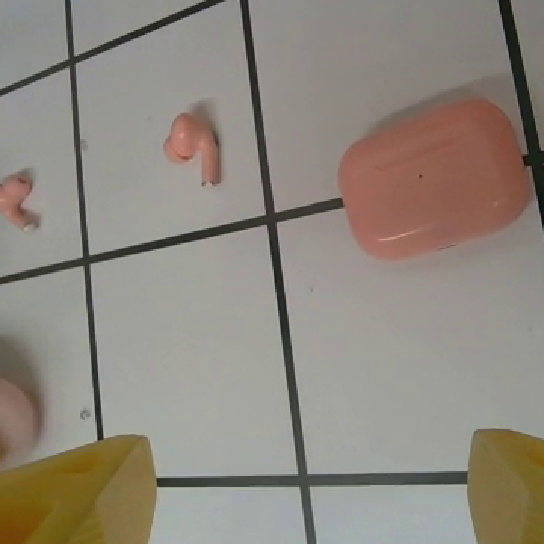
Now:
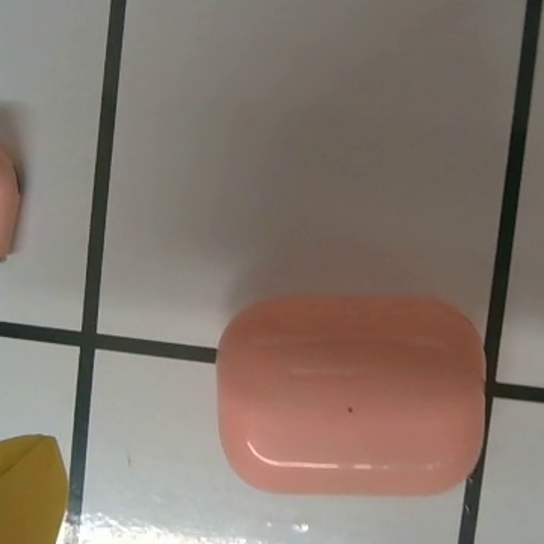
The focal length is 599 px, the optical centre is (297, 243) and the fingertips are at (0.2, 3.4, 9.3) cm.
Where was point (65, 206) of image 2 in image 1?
[242, 143]
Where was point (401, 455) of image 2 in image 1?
[470, 202]
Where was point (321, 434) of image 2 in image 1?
[411, 207]
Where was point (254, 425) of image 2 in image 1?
[370, 219]
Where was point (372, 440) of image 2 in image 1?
[446, 197]
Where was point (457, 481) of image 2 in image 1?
[517, 206]
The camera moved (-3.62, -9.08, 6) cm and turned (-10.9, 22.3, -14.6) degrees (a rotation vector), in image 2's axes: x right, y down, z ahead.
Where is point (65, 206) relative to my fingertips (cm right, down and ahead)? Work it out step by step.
In image 1: (242, 143)
Lens distortion: small
With the camera's turn undone = (242, 143) rotated by (10.9, -22.3, 14.6) degrees = (26, -45)
Disparity in y = -45 - 206 = -251 px
Pixels from centre = -45 - 243 = -288 px
Depth = (focal length * move down - pixels from centre * move ahead) / disparity = (599 * (-9.08) - (-288) * 6) / (-251) = (-5438.92 - (-1728)) / (-251) = -3710.92 / (-251) = 14.8 cm
Right of the camera = (x - centre x) * depth / focal length = (65 - 297) * 14.8 / 599 = -5.7 cm
Down from the camera = (y - centre y) * depth / focal length = (206 - 243) * 14.8 / 599 = -0.9 cm
From the fingertips = (right, down, depth) - fingertips = (-5.7, -0.9, 14.8) - (0.2, 3.4, 9.3) = (-5.9, -4.3, 5.5) cm
Between the fingers? no
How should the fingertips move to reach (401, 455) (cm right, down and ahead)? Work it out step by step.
In image 1: (470, 202)
Lens distortion: small
With the camera's turn undone = (470, 202) rotated by (10.9, -22.3, 14.6) degrees = (255, 104)
Disparity in y = 104 - 455 = -351 px
Pixels from centre = 104 - 243 = -139 px
Depth = (focal length * move down - pixels from centre * move ahead) / disparity = (599 * (-9.08) - (-139) * 6) / (-351) = (-5438.92 - (-834)) / (-351) = -4604.92 / (-351) = 13.1 cm
Right of the camera = (x - centre x) * depth / focal length = (401 - 297) * 13.1 / 599 = 2.3 cm
Down from the camera = (y - centre y) * depth / focal length = (455 - 243) * 13.1 / 599 = 4.6 cm
From the fingertips = (right, down, depth) - fingertips = (2.3, 4.6, 13.1) - (0.2, 3.4, 9.3) = (2.1, 1.2, 3.8) cm
Between the fingers? no
